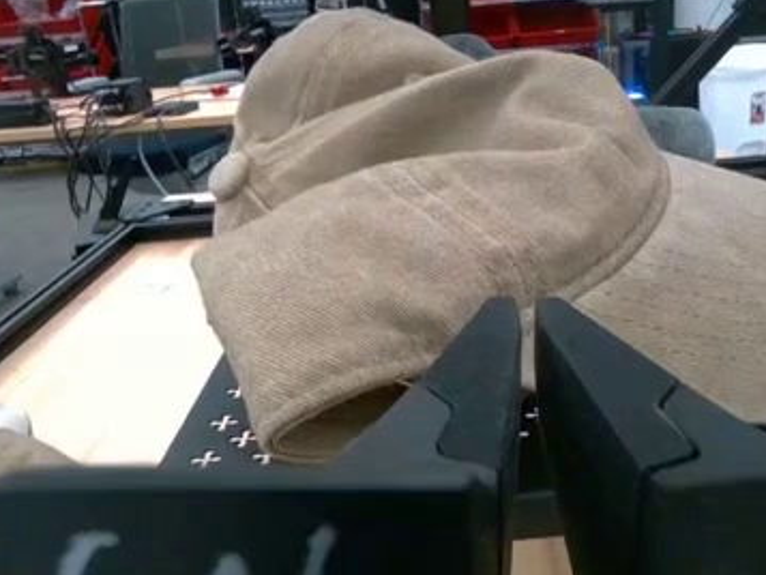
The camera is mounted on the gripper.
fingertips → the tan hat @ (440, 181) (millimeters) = 58
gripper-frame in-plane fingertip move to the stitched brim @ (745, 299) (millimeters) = right by 61 / down by 27
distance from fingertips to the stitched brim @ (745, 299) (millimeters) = 93
